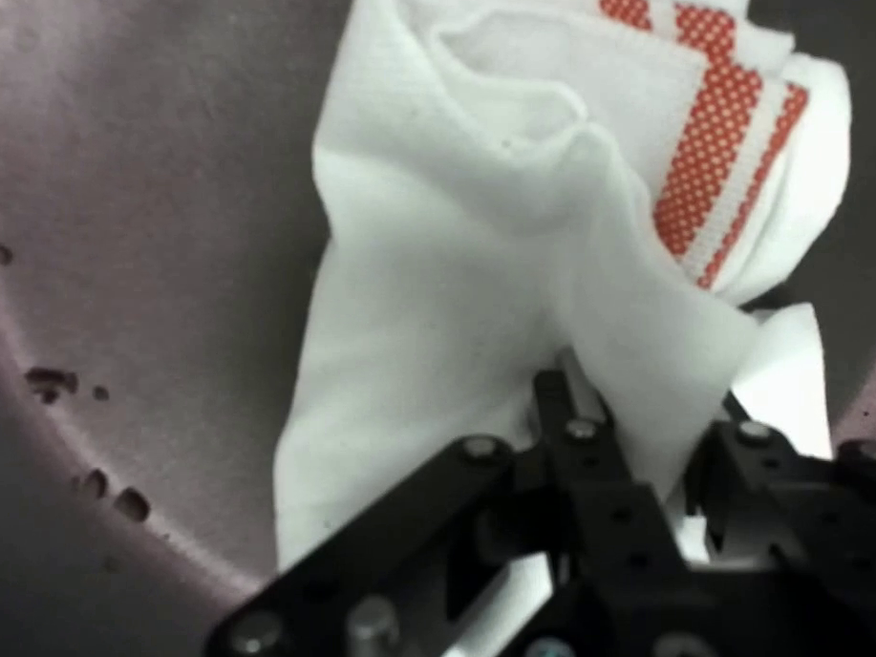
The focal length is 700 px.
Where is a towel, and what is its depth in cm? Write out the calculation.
Pixel: (436, 303)
Endpoints: (317, 274), (788, 274)
Size in the image = 788 - 317 = 471 px
True size: about 10.4 cm
Depth = focal length * true size / size in the image = 700 * 10.4 / 471 = 15.5 cm
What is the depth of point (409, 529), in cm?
9.9
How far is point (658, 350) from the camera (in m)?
0.131
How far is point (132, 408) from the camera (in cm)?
16.4
